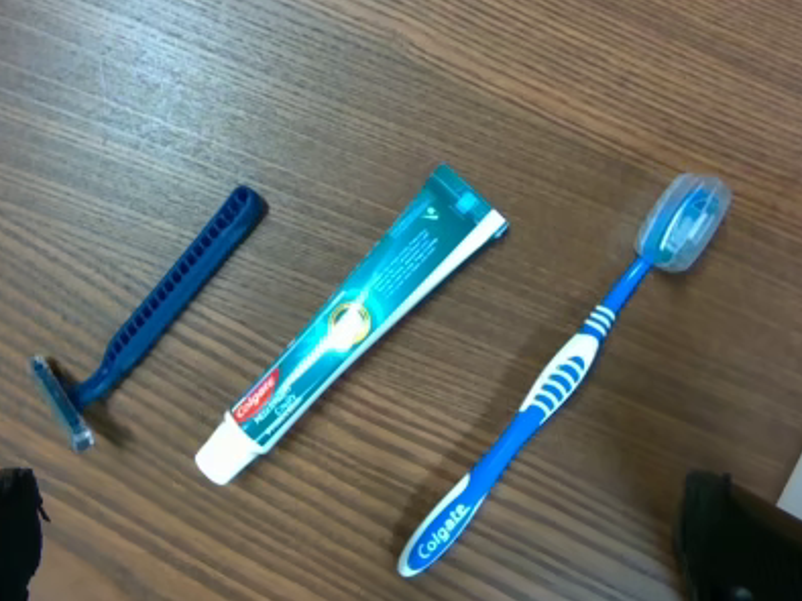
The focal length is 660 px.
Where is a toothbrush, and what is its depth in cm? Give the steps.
Location: (678, 227)
Edges: (431, 565), (715, 177)
Span in pixels = √((715 − 431)² + (565 − 177)²) = 481 px
True span ≈ 17.8 cm
Distance from the camera = focal length × true span ÷ span in pixels = 660 × 17.8 ÷ 481 = 24.4 cm
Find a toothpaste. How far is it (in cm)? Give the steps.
Location: (448, 223)
Edges: (201, 470), (475, 194)
Span in pixels = √((475 − 201)² + (470 − 194)²) = 389 px
True span ≈ 14.5 cm
Distance from the camera = focal length × true span ÷ span in pixels = 660 × 14.5 ÷ 389 = 24.6 cm
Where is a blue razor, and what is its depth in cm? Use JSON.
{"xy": [235, 219], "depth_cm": 25.0}
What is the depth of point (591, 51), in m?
0.252
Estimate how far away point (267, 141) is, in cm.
25.6
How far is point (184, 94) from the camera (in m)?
0.256
